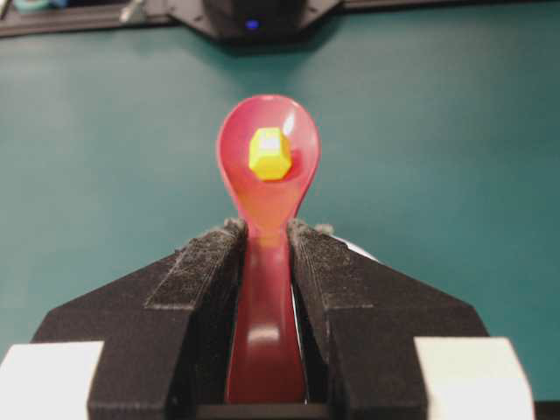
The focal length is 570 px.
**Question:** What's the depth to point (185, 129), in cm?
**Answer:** 56.3 cm or so.

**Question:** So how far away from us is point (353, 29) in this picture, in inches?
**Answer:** About 25.9 in.

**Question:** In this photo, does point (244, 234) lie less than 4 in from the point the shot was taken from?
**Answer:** Nope

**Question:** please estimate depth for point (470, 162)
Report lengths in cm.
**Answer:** The depth is 52.0 cm.

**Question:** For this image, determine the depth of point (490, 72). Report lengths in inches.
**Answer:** About 23.6 in.

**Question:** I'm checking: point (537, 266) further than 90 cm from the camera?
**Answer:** Nope

